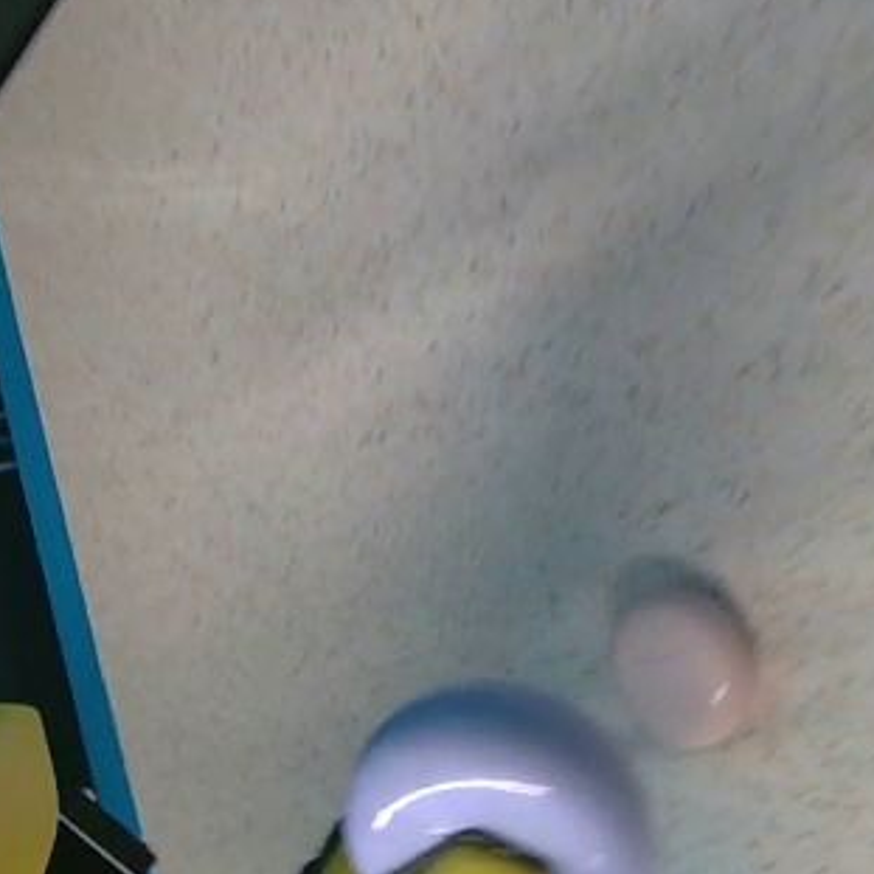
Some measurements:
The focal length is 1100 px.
From the image, the width of the pink disc is estimated at 4.4 cm.
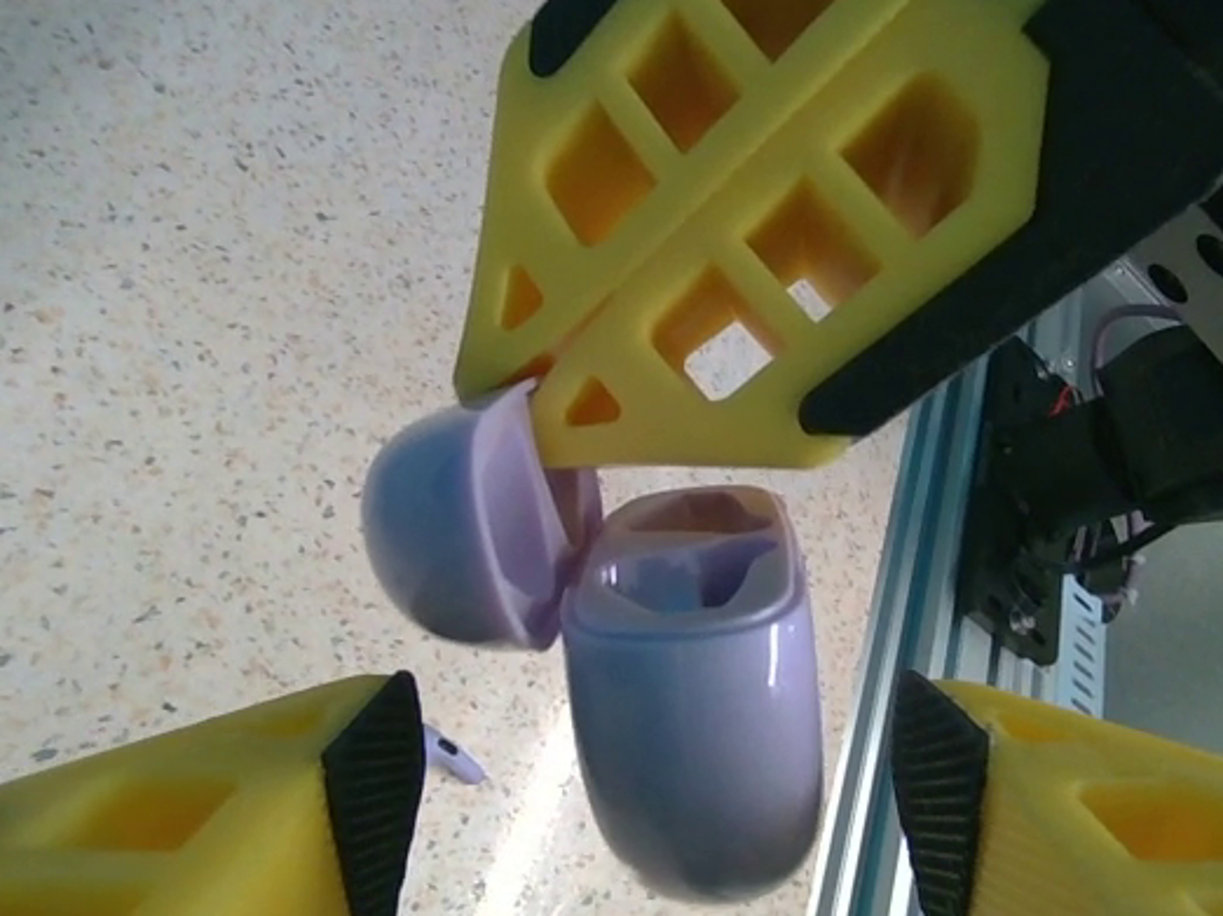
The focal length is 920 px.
From the image, the width of the purple charging case is estimated at 2.2 cm.
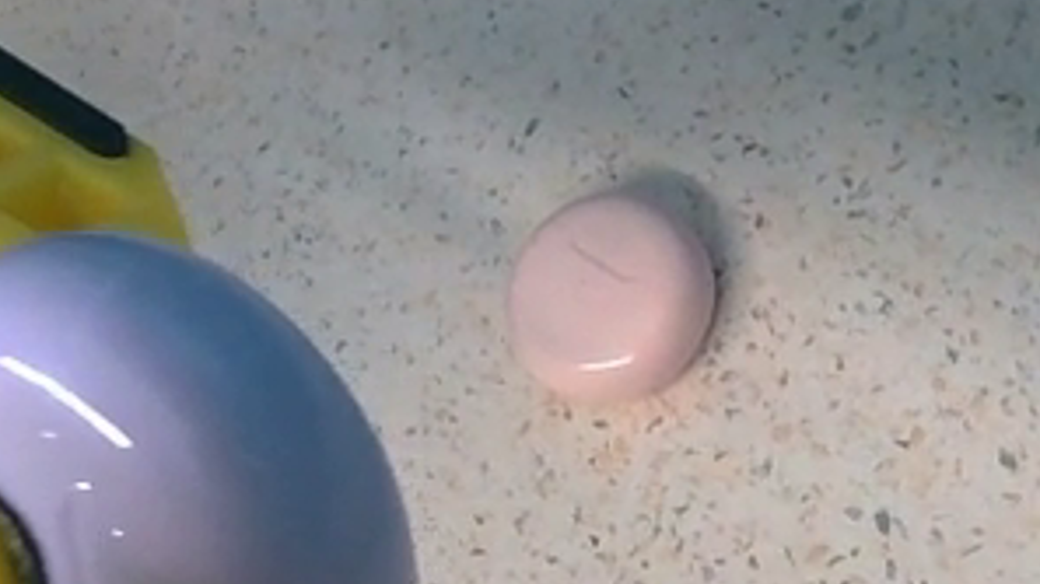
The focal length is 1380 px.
From the image, the width of the closed pink charging case near (618, 285) is estimated at 4.8 cm.
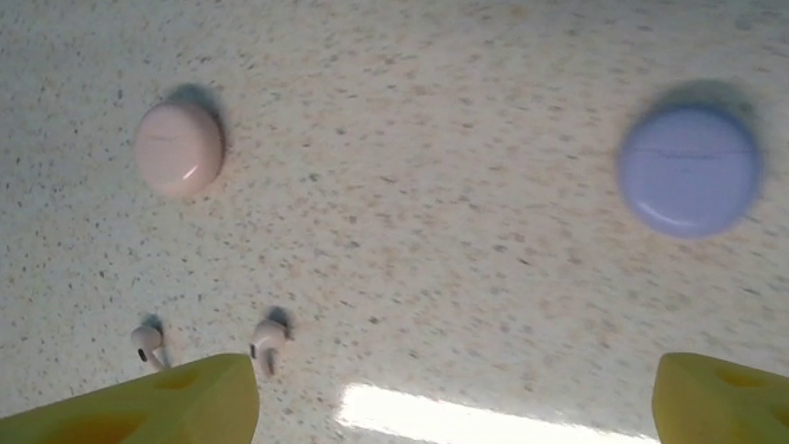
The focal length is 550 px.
From the image, the width of the round pink charging case near (179, 146) is estimated at 4.8 cm.
